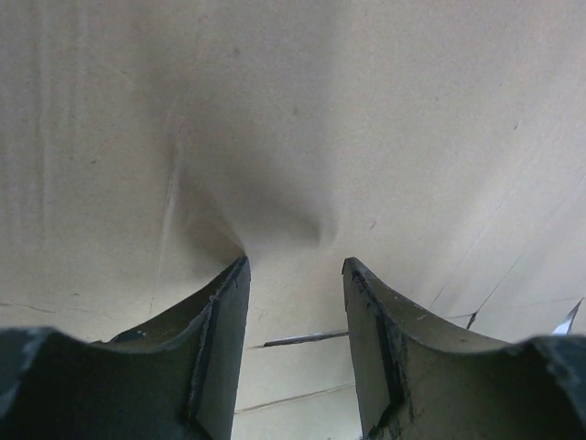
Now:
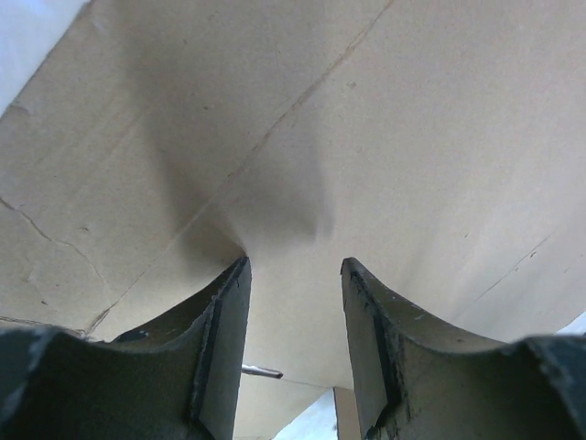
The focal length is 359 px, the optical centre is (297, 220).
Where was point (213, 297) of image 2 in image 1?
on the gripper
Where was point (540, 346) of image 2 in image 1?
on the gripper
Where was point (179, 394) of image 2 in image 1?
on the gripper
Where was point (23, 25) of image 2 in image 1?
out of view
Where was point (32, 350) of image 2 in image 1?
on the gripper
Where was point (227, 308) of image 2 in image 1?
on the gripper
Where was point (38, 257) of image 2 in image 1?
out of view
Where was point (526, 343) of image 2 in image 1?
on the gripper
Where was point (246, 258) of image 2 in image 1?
on the gripper
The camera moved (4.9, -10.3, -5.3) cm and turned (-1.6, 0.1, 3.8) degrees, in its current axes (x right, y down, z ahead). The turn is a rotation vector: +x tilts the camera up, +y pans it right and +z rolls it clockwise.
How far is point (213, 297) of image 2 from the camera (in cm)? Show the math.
In image 1: it moves with the camera, so can't triangulate
Depth by eye ≈ 10.1 cm
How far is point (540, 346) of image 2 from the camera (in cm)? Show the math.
In image 1: it moves with the camera, so can't triangulate
Depth by eye ≈ 3.4 cm
